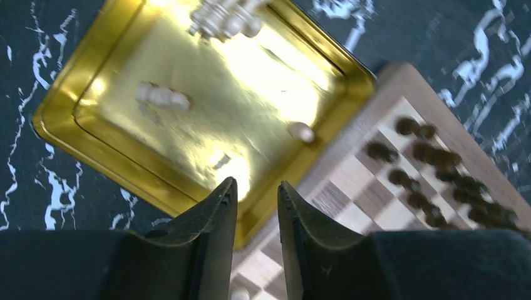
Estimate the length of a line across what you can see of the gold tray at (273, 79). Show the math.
Actual size: about 18.4 cm
Edges: (93, 24), (313, 161)
Apparent size = sqrt((313 - 93)^2 + (161 - 24)^2) = 259 px
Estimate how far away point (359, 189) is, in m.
0.237
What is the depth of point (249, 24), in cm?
18.5
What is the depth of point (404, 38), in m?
0.234
